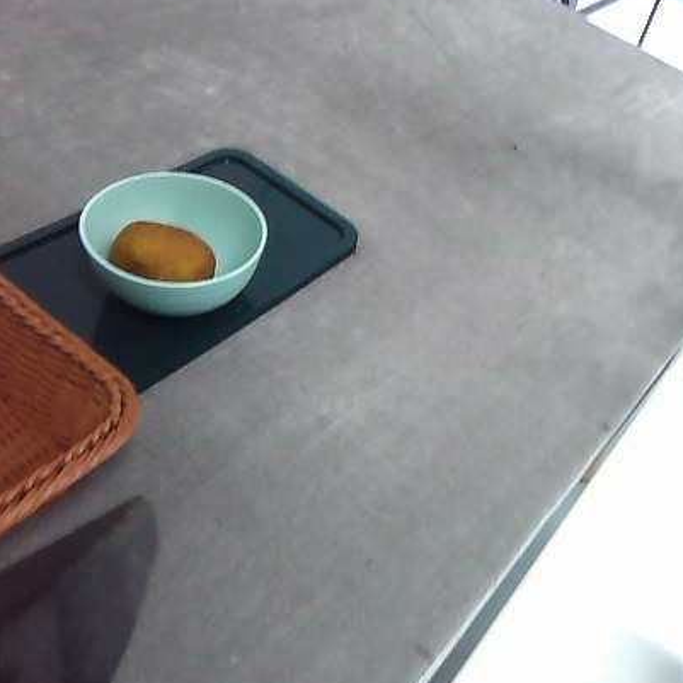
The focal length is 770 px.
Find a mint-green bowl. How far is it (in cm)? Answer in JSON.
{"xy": [200, 203], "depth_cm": 58.5}
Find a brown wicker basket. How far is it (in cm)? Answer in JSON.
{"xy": [11, 411], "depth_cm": 46.4}
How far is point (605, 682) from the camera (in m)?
0.44
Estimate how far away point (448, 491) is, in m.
0.51
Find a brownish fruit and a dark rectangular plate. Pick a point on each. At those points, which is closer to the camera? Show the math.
Brownish fruit: pixel (157, 251), depth ≈ 52.8 cm
Dark rectangular plate: pixel (314, 237), depth ≈ 64.3 cm
Depths: 52.8 < 64.3
Closer: brownish fruit
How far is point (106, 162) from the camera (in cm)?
65.7
